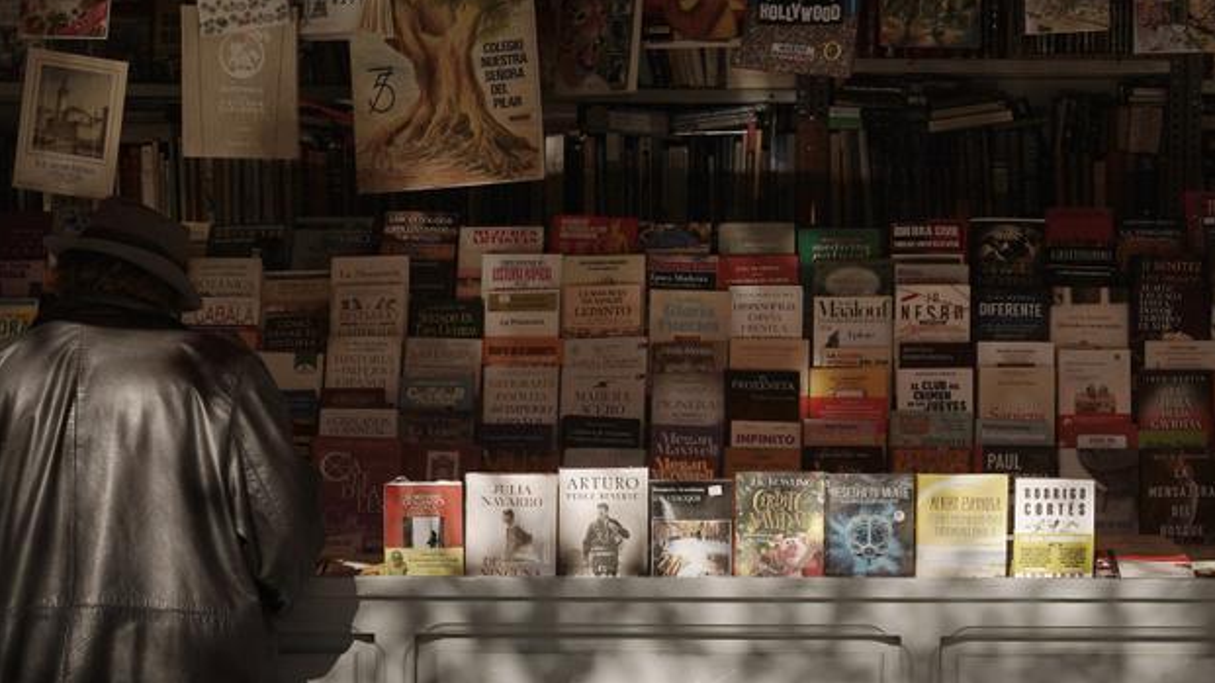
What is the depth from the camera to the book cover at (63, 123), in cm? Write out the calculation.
Edge pixels: (78, 54), (61, 196)
Physical size across the line of sight ~ 29.5 cm
Size in the image = sqrt((78 - 61)**2 + (196 - 54)**2) = 143 px
Focal length ~ 2440 px
Depth = focal length * physical size / size in the image = 2440 * 29.5 / 143 = 503.4 cm
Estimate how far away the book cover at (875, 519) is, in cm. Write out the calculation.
Edge pixels: (867, 473), (867, 577)
Physical size across the line of sight ~ 21.2 cm
Size in the image = 577 - 473 = 104 px
Depth = focal length * physical size / size in the image = 2440 * 21.2 / 104 = 497.4 cm
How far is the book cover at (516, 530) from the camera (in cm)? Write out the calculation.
Edge pixels: (510, 472), (510, 577)
Physical size across the line of sight ~ 21.4 cm
Size in the image = 577 - 472 = 105 px
Depth = focal length * physical size / size in the image = 2440 * 21.4 / 105 = 497.3 cm
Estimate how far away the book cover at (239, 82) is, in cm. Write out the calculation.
Edge pixels: (194, 5), (194, 158)
Physical size across the line of sight ~ 32.6 cm
Size in the image = 158 - 5 = 153 px
Depth = focal length * physical size / size in the image = 2440 * 32.6 / 153 = 519.9 cm
